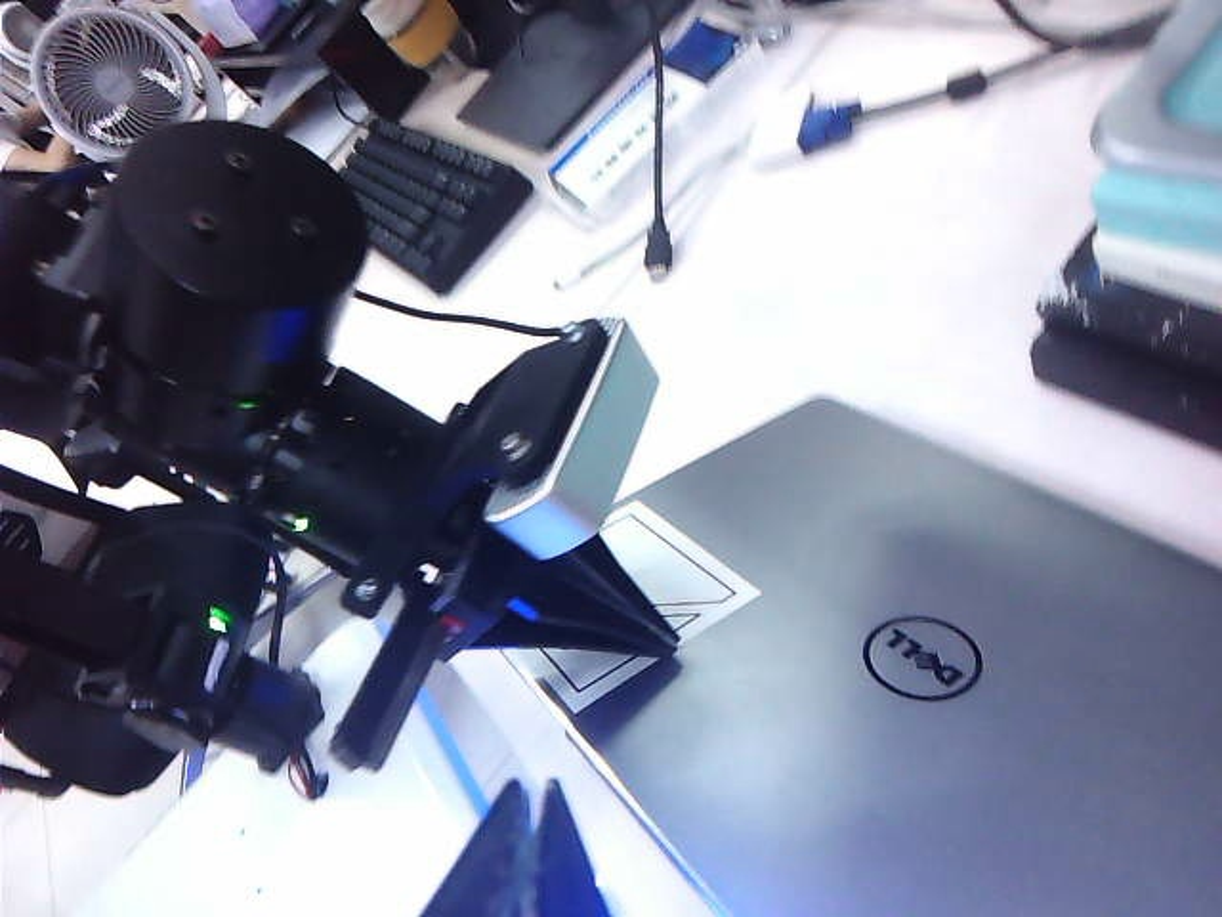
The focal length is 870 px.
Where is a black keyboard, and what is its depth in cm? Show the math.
Pixel: (432, 191)
Opposite edges: (382, 253), (459, 146)
Size in the image = √((459 - 382)² + (253 - 146)²) = 132 px
Physical size ≈ 13.2 cm
Depth = focal length × physical size / size in the image = 870 × 13.2 / 132 = 87.0 cm
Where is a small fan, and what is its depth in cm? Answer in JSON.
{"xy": [115, 79], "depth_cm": 111.4}
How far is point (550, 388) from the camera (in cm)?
24.2
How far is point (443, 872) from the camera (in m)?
0.48
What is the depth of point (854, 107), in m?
0.60
